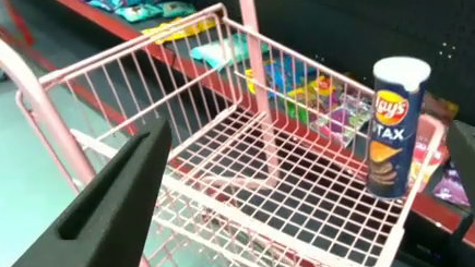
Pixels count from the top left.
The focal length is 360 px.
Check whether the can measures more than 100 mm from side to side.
No
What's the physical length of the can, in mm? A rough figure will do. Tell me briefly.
Probably 209 mm.
